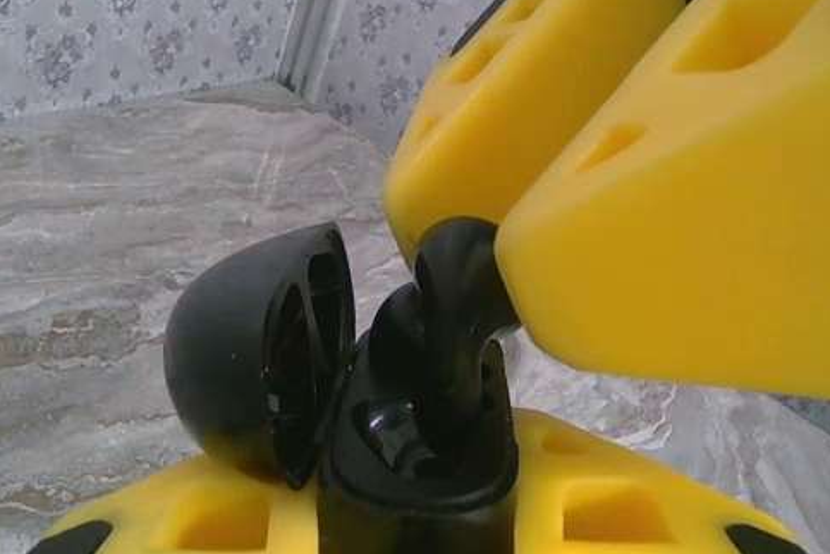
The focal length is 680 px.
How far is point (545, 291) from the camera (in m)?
0.06
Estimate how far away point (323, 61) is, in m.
0.85
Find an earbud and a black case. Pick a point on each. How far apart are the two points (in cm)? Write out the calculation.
Earbud: pixel (449, 303), depth ≈ 7.1 cm
Black case: pixel (258, 355), depth ≈ 6.0 cm
Gap across the image ≈ 1.8 cm
Depth gap = 7.1 − 6.0 = 1.1 cm
Straight-line distance = √(gap across the image² + depth gap²) = √(1.8² + 1.1²) = 2.1 cm
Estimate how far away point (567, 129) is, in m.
0.10
